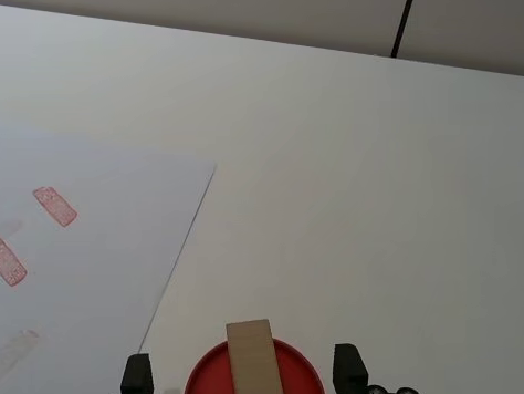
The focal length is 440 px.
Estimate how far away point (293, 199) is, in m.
0.262
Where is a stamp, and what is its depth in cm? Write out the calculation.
Position in the image: (252, 382)
Edges: (234, 388), (281, 381)
Apparent span = √((281 - 234)² + (388 - 381)²) = 48 px
Physical span ≈ 1.8 cm
Depth = focal length × physical span / apparent span = 440 × 1.8 / 48 = 16.5 cm
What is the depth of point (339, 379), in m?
0.166
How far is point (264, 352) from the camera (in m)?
0.170
